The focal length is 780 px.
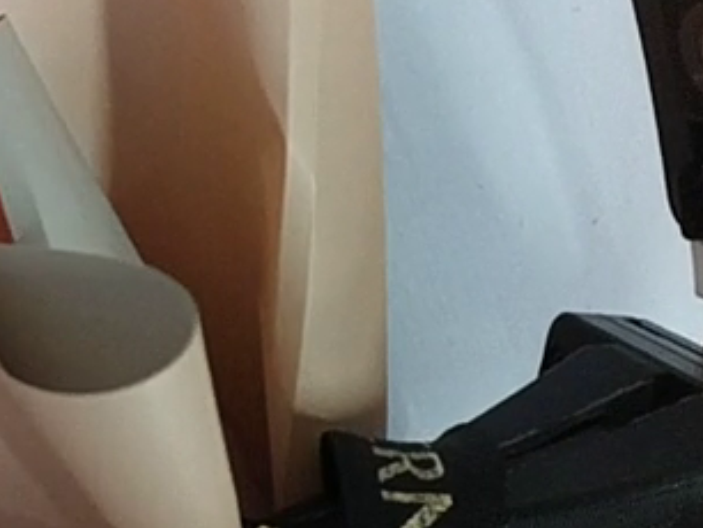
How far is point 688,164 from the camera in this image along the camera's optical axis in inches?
4.49

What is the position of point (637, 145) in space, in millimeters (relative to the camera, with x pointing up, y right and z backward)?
(46, 115, -298)

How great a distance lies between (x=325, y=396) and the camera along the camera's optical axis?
10.8cm

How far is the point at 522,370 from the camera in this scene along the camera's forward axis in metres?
0.25

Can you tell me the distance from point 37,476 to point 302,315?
1.60 inches

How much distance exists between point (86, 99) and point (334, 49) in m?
0.04

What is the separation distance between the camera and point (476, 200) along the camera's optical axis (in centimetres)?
23.2

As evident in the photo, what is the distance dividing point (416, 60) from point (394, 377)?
0.290 feet

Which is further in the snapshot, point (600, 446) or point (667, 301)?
point (667, 301)

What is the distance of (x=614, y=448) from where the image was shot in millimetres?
106

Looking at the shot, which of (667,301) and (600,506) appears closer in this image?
(600,506)

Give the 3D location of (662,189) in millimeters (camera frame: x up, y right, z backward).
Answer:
(30, 131, -311)

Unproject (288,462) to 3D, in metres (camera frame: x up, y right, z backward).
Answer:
(-0.028, -0.008, -0.106)

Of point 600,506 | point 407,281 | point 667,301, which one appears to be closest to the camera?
point 600,506

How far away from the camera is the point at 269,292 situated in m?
0.10

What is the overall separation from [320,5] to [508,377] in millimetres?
173

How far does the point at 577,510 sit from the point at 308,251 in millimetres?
49

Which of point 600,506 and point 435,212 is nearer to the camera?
point 600,506

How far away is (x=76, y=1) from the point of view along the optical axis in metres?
0.10

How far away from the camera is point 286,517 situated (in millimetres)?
97

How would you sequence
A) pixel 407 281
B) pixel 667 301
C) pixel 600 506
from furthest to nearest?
pixel 667 301
pixel 407 281
pixel 600 506

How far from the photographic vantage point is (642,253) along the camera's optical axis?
11.76 inches
